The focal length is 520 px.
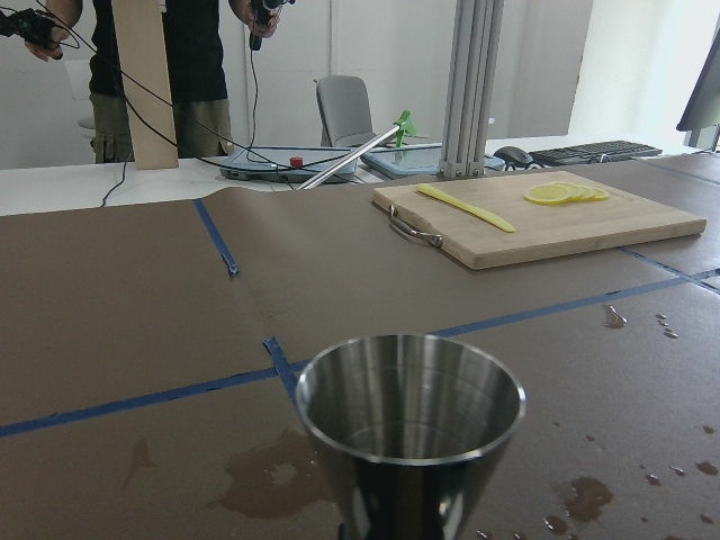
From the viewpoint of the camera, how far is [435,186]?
27.70 inches

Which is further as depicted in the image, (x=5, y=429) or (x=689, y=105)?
(x=689, y=105)

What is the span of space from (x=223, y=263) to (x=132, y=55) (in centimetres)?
82.5

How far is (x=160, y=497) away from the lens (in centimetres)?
25.3

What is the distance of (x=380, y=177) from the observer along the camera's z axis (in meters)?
1.21

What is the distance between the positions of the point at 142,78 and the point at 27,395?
979 millimetres

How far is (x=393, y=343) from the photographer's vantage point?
210 millimetres

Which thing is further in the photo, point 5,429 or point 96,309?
point 96,309

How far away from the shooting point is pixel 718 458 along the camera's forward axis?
0.29m

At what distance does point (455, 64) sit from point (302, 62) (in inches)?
78.19

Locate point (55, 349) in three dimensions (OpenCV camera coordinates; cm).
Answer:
(-21.2, 5.3, 36.3)

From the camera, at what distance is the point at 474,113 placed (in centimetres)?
75.7

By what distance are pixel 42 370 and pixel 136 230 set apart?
10.29 inches

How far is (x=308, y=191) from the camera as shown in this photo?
0.73 m

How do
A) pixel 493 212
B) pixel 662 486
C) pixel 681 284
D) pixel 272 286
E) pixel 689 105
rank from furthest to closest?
1. pixel 689 105
2. pixel 493 212
3. pixel 681 284
4. pixel 272 286
5. pixel 662 486

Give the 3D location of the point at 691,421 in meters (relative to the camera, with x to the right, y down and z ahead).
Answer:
(0.199, 0.089, 0.314)

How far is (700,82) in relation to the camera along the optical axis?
3.480 ft
